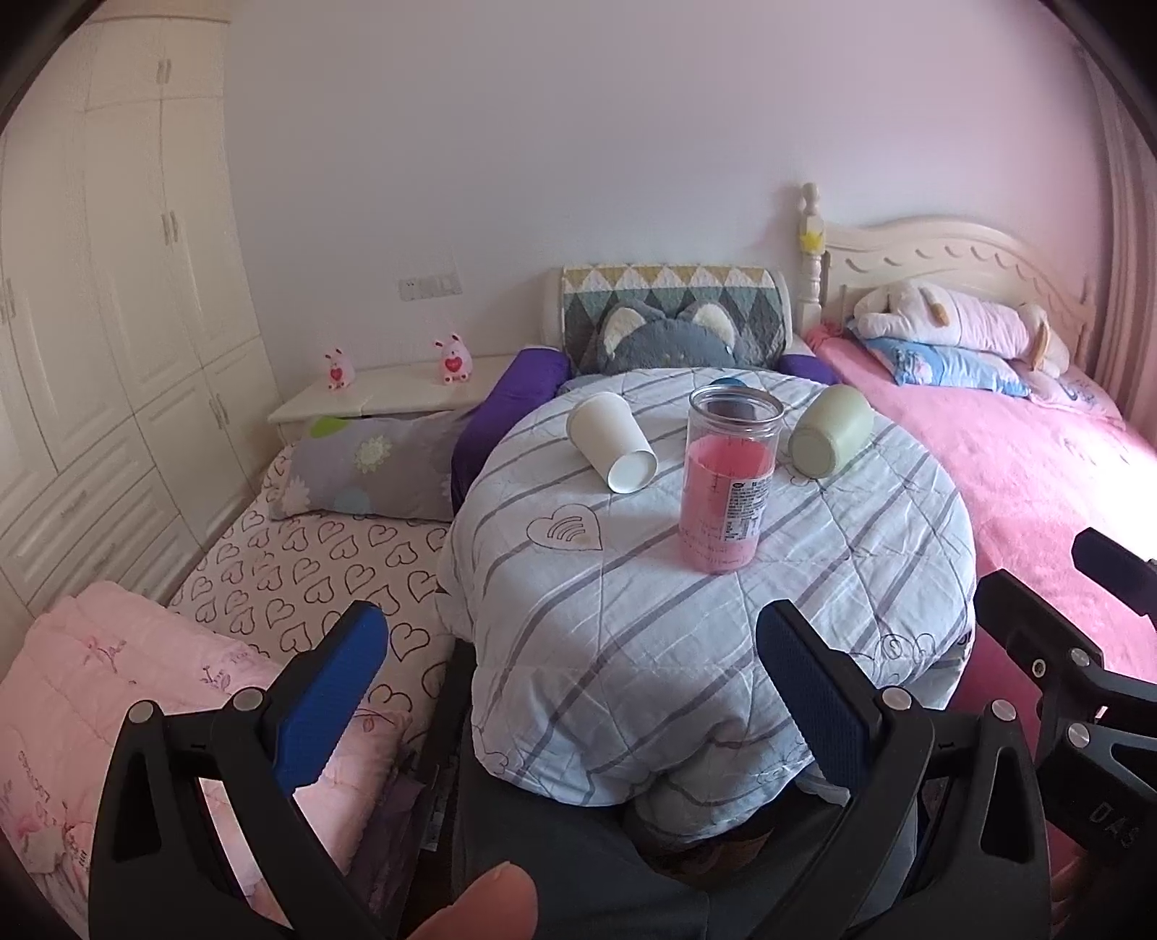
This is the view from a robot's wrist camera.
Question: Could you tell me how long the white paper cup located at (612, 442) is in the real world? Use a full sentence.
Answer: The longest visible dimension of the white paper cup located at (612, 442) is 10.7 cm.

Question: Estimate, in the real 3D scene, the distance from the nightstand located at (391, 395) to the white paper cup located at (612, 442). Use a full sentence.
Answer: As the crow flies, the nightstand to the white paper cup located at (612, 442) is 120.6 cm.

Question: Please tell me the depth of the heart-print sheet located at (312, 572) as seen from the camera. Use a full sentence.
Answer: The camera is separated from the heart-print sheet by 98.0 cm.

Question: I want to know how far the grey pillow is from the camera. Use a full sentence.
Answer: Along the camera's viewing axis, the grey pillow is 115.2 cm out.

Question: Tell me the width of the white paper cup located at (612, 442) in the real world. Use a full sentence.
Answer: The white paper cup located at (612, 442) is approximately 6.2 cm in width.

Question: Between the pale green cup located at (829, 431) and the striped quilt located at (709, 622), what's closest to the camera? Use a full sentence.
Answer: Looking at the pale green cup located at (829, 431) and the striped quilt, what sits nearer the lens is the striped quilt.

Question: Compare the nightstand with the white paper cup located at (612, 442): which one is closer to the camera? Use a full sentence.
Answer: Of the two, the nightstand and the white paper cup located at (612, 442), the one nearest the camera is the white paper cup.

